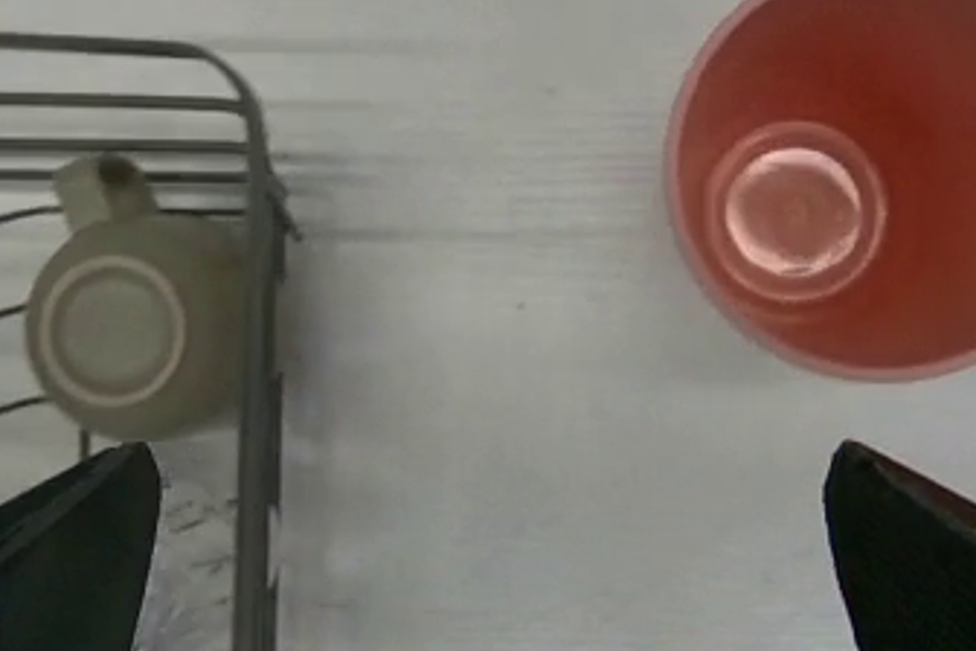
If you had to nudge the coral tumbler at pixel (884,167) into the gripper's reach, which direction, right or left, in the camera frame would you nudge it?
(1) left
(2) right
1
Taking x to grow rightward, would the offset dx = x_centre - x_object for the grey-olive cup at pixel (129,335) be negative or positive?
(1) positive
(2) negative
1
In a per-half count of items, which half's total, right or left, does the grey-olive cup at pixel (129,335) not add to?
(1) left
(2) right
2
